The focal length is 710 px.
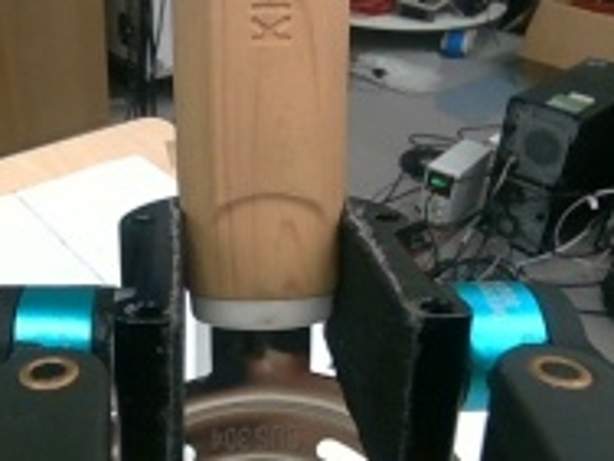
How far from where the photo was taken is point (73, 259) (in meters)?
0.538

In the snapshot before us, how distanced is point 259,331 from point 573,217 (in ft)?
5.802

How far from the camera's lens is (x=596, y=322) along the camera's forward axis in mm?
1643

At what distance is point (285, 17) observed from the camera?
3.79 inches

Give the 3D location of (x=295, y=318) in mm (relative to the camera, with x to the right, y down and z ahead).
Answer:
(-2, 13, 103)

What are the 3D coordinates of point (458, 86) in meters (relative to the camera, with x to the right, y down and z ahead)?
(0.534, -0.520, 2.699)

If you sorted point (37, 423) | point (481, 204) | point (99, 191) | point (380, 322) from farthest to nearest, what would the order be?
point (481, 204) > point (99, 191) > point (380, 322) > point (37, 423)

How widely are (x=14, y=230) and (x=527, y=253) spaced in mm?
1430

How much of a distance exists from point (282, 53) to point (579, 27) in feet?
8.697

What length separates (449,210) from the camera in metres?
1.810

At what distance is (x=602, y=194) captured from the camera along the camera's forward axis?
1636 millimetres

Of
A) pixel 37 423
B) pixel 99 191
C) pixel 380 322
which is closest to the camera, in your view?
pixel 37 423

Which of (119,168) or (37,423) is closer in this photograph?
(37,423)

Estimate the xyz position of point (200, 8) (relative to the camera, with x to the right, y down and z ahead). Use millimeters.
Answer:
(-14, -30, 94)

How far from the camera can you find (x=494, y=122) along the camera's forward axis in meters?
2.437

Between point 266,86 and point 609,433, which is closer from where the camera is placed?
point 609,433

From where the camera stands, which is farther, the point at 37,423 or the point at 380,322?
the point at 380,322

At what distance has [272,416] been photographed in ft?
0.338

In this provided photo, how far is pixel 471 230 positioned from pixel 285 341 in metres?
1.798

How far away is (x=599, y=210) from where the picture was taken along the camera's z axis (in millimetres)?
1739

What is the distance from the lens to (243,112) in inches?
3.83

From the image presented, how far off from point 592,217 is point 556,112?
297 millimetres

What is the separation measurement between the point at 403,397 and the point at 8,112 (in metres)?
2.063
